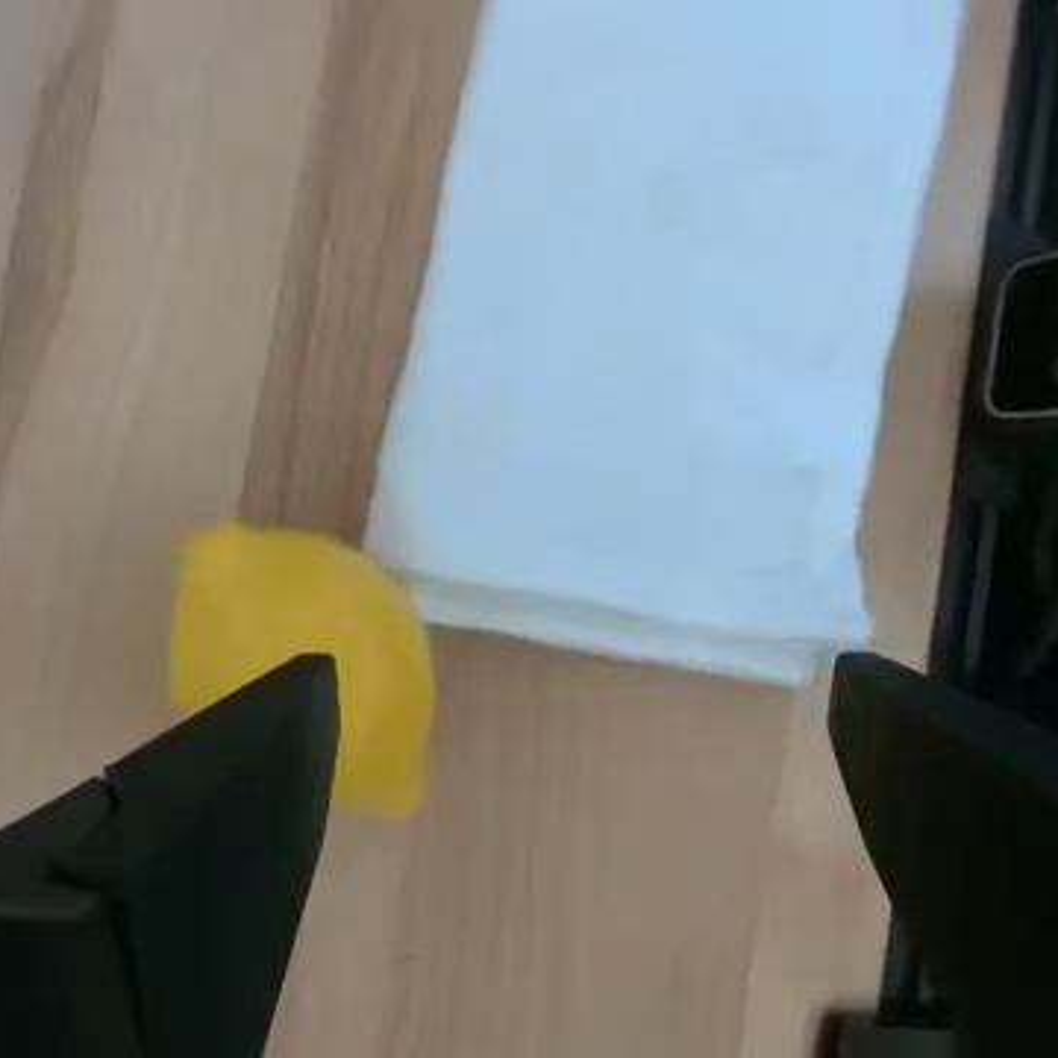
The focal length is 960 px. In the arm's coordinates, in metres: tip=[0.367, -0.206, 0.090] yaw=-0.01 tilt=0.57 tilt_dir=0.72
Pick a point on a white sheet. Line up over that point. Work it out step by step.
White sheet: at (662, 324)
Going straight down, the gripper lands at: (408, 654)
Offset right in the picture ≈ 0.067 m
Offset up in the picture ≈ 0.070 m
Picture right, in the arm's axes = (cos(yaw), sin(yaw)) = (cos(-0.01), sin(-0.01)) = (1.000, -0.010)
Picture up, in the arm's axes = (-sin(yaw), cos(yaw)) = (0.010, 1.000)
Move = offset right · picture right + offset up · picture up = 0.067 · (1.000, -0.010) + 0.070 · (0.010, 1.000) = (0.068, 0.069) m
New position = tip + move = (0.367, -0.206) + (0.068, 0.069) = (0.435, -0.137) m
Length of the move = √(0.068² + 0.069²) = 0.097 m
Already lined up (within 0.02 m)? 0.097 ≥ 0.02, so no
